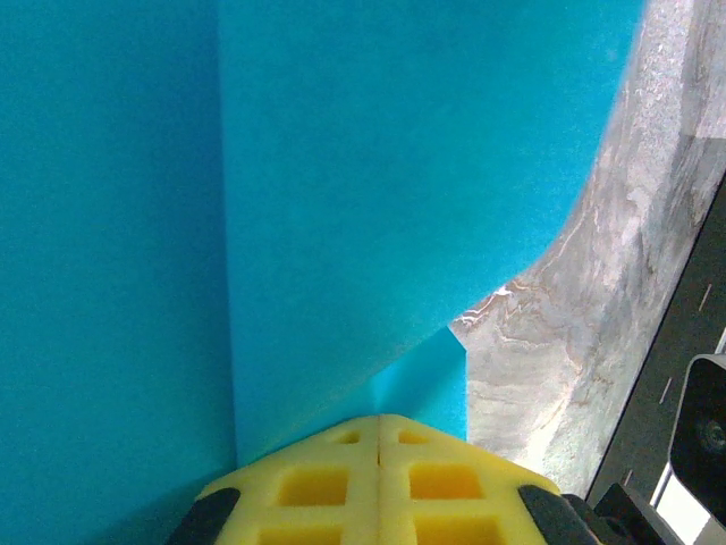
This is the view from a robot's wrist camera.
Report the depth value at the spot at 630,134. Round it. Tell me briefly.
The range from the camera to the spot at 630,134 is 16 cm.
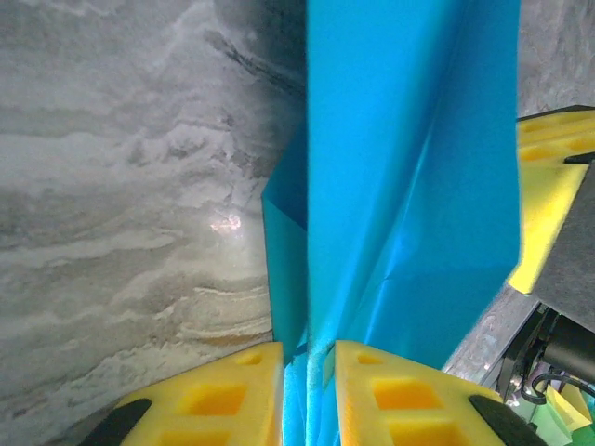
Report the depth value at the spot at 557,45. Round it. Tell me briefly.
The range from the camera to the spot at 557,45 is 18 cm.
